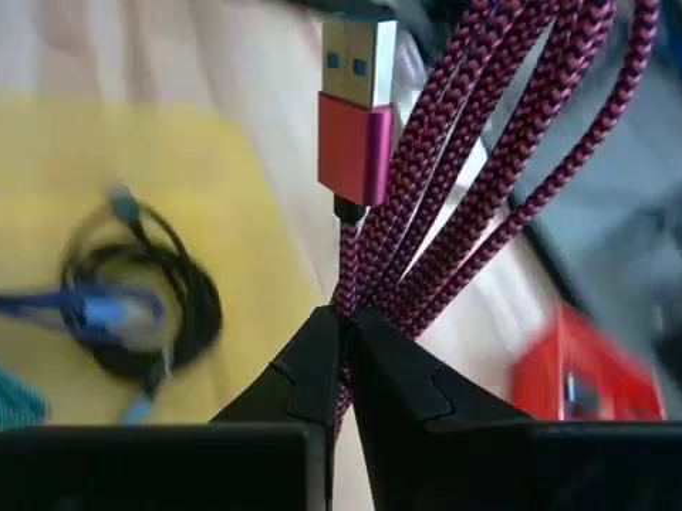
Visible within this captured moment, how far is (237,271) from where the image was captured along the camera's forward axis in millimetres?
317

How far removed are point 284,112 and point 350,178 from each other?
1.239 ft

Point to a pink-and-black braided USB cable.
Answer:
(466, 156)

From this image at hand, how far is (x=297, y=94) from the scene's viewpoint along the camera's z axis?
473 millimetres

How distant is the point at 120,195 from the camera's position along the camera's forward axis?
29.7 cm

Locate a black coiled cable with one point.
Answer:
(198, 307)

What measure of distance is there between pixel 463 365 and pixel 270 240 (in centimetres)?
18.6

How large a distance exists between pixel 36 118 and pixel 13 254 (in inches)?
2.98

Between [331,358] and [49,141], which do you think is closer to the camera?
[331,358]

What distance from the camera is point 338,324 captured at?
9.7cm

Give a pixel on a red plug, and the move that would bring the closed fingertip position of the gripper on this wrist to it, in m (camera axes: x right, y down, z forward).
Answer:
[355, 128], offset (0.000, -0.042, -0.023)

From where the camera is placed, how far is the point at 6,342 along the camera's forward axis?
0.218m

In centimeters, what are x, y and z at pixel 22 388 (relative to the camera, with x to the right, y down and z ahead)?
(-15.0, 6.2, 20.6)

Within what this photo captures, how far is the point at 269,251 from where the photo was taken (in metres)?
0.341

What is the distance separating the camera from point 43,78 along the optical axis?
0.316 metres

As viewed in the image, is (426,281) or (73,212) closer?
(426,281)

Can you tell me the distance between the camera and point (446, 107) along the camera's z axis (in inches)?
3.71

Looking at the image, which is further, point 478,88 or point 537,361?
point 537,361

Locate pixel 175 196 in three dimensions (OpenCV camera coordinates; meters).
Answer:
(-0.118, -0.042, 0.322)

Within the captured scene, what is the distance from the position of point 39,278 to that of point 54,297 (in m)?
0.034
